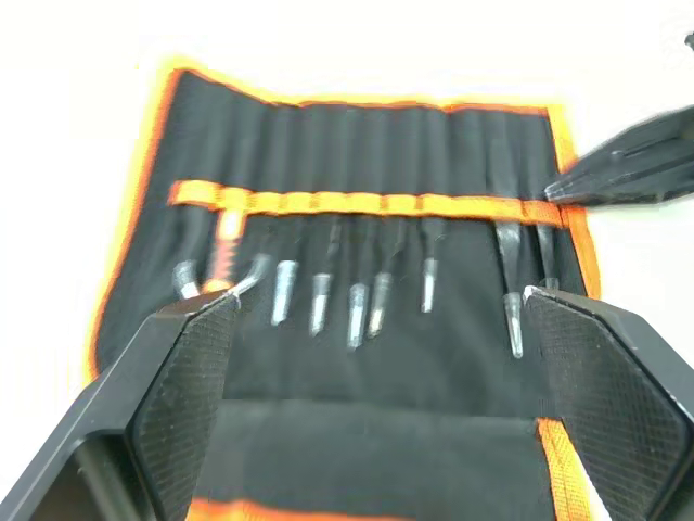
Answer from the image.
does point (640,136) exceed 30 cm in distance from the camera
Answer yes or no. No.
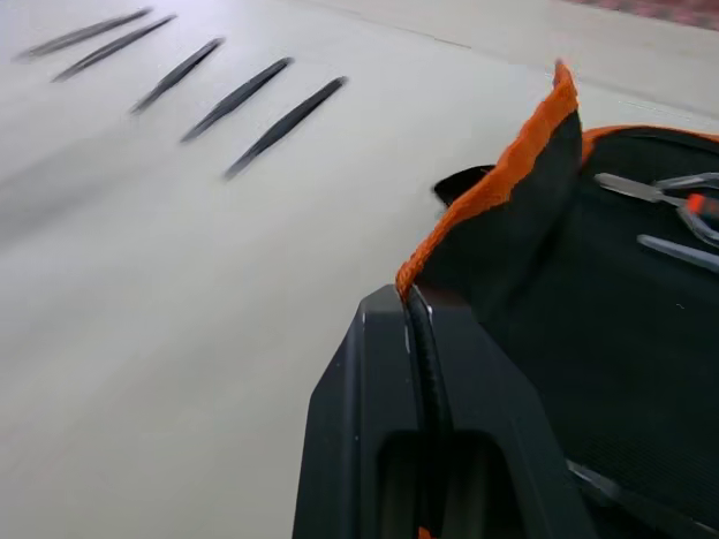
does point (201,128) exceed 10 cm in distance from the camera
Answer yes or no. Yes.
